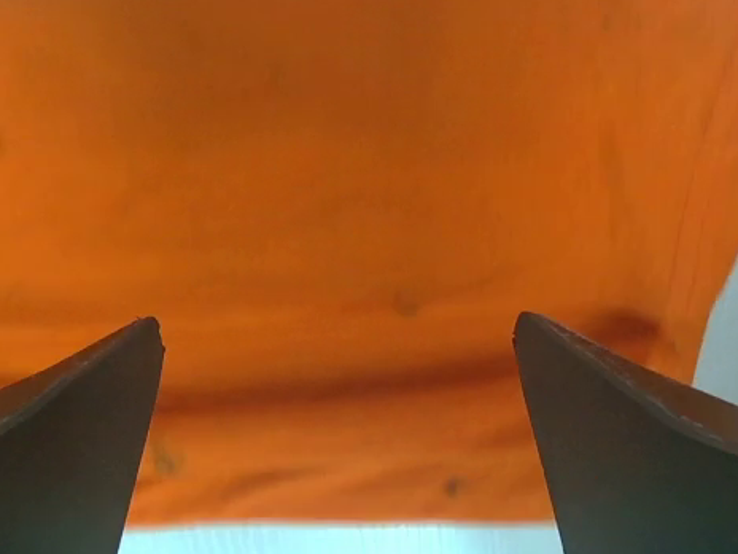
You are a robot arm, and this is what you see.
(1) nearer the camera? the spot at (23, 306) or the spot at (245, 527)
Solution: spot at (23, 306)
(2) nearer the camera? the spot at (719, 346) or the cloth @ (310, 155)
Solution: cloth @ (310, 155)
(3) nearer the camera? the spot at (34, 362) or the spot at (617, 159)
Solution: spot at (617, 159)
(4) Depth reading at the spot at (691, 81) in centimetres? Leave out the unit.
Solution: 18.2
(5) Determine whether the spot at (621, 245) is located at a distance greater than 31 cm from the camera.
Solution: no
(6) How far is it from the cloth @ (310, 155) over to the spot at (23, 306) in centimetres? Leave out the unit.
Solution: 12.3
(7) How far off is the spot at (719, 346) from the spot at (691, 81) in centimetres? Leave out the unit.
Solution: 9.9
